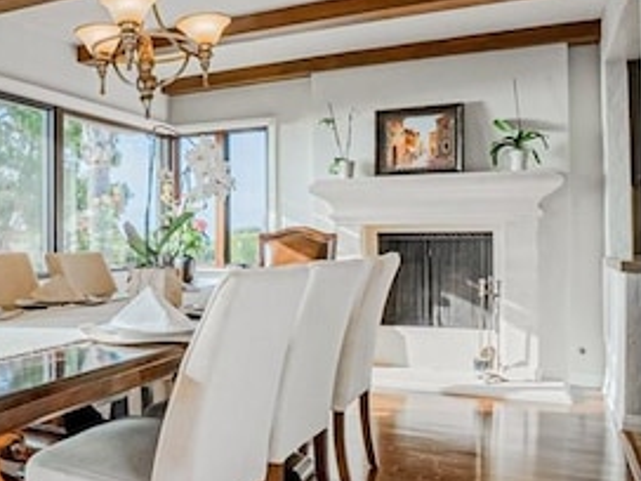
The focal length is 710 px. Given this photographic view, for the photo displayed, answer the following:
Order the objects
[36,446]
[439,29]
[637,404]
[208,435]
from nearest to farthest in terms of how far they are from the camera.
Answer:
1. [208,435]
2. [36,446]
3. [637,404]
4. [439,29]

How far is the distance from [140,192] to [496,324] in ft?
10.1

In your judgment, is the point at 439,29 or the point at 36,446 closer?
the point at 36,446

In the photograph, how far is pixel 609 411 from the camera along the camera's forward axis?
4.68m

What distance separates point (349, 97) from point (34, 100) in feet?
8.31

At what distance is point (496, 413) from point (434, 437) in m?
0.73

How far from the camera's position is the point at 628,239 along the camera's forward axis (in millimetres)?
4988

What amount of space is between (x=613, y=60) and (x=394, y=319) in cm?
229

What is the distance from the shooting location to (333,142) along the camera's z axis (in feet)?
19.5

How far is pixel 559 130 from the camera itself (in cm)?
551

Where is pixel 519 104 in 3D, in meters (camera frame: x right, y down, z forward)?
(1.36, -0.97, 5.57)

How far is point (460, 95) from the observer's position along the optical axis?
569cm

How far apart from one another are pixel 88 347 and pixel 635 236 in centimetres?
410

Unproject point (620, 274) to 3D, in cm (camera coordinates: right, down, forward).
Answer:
(155, 19, 428)

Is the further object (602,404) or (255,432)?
(602,404)

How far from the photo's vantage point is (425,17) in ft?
16.4

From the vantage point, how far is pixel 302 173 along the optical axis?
610 centimetres

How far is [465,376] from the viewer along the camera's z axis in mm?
5556

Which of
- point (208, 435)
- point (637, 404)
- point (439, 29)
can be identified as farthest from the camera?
point (439, 29)

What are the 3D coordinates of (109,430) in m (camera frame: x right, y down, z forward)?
(-0.61, 0.55, 1.97)

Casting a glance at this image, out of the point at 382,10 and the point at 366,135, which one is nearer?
the point at 382,10

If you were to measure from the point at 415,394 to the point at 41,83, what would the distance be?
3351 millimetres

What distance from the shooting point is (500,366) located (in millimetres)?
5468
